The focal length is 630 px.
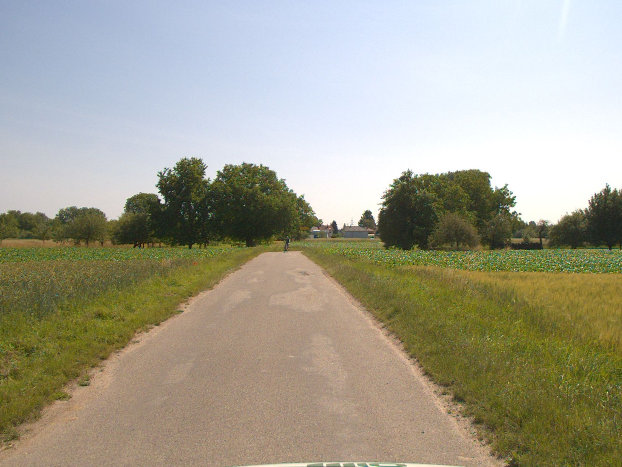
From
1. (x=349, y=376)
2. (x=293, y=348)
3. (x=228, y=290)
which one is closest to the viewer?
(x=349, y=376)

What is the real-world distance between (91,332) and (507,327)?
241 inches

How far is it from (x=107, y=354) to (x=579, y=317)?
6766 millimetres

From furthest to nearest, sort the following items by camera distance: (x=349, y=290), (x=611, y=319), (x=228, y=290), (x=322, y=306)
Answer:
(x=228, y=290)
(x=349, y=290)
(x=322, y=306)
(x=611, y=319)

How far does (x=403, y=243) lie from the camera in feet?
257

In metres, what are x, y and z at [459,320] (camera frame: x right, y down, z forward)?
(2.16, 1.21, 9.10)

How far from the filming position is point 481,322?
9.14 metres

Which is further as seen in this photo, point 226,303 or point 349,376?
point 226,303

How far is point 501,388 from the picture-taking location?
5.66 metres

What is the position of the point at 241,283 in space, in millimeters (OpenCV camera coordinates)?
(-2131, 1483, 19433)

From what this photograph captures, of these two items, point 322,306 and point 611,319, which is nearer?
point 611,319

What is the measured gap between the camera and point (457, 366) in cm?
672

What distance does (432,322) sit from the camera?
886cm

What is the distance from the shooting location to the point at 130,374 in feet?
24.1

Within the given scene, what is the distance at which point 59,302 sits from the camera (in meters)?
11.7

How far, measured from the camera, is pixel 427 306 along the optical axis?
1085 centimetres

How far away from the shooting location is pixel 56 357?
752 cm

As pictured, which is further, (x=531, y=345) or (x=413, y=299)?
(x=413, y=299)

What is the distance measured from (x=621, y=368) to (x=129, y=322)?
24.9 feet

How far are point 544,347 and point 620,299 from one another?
7.06 m

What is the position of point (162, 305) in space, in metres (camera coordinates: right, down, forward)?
(-3.05, 1.41, 12.94)

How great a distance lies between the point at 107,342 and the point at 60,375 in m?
1.71

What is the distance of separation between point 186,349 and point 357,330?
111 inches
